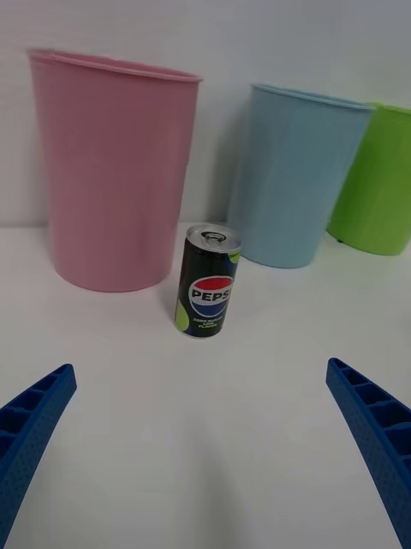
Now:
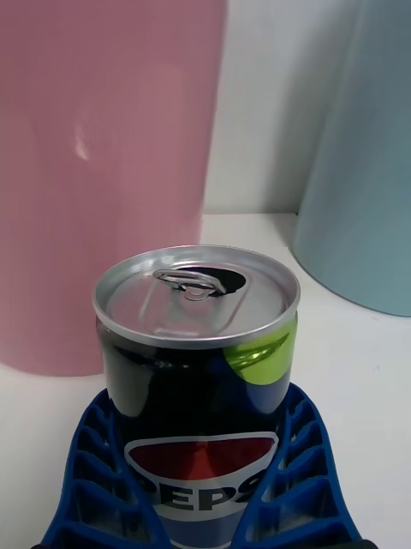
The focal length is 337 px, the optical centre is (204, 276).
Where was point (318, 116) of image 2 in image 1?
[235, 164]
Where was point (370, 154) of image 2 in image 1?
[257, 184]
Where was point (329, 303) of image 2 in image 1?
[247, 263]
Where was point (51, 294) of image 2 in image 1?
[123, 242]
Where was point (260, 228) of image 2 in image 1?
hidden
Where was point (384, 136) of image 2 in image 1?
[261, 176]
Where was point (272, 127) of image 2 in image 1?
[210, 170]
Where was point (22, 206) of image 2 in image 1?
[121, 202]
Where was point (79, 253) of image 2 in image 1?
[137, 223]
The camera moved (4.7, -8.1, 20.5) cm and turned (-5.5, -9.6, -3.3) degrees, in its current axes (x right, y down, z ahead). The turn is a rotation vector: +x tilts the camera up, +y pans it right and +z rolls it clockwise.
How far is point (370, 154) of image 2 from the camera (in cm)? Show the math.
Same point in image 1: (257, 184)
Lens distortion: small
Without the rotation = (257, 184) rotated by (5.5, 9.6, 3.3) degrees = (326, 148)
Disparity in x = 326 - 370 = -44 px
Pixels from centre = 326 - 204 = 122 px
Depth = (focal length * move right - pixels from centre * move ahead) / disparity = (337 * 4.7 - 122 * 20.5) / (-44) = (1583.9 - 2501) / (-44) = -917.1 / (-44) = 20.8 cm
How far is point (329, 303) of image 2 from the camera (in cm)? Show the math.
Same point in image 1: (247, 263)
Lens distortion: small
Without the rotation = (247, 263) rotated by (5.5, 9.6, 3.3) degrees = (309, 234)
Disparity in y = 234 - 303 = -69 px
Pixels from centre = 234 - 276 = -42 px
Depth = (focal length * move down - pixels from centre * move ahead) / disparity = (337 * (-8.1) - (-42) * 20.5) / (-69) = (-2729.7 - (-861)) / (-69) = -1868.7 / (-69) = 27.1 cm
